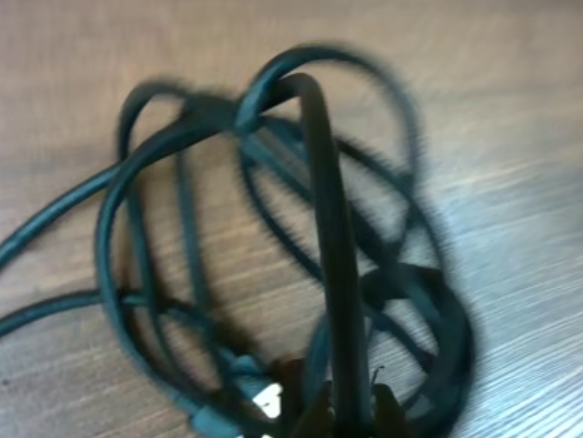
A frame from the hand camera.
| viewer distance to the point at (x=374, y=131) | 23.4cm |
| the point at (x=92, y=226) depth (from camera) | 19.0cm |
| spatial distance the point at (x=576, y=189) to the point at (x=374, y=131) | 14.4cm |
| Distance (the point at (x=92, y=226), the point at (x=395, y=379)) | 14.6cm |
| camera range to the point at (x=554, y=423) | 25.3cm |
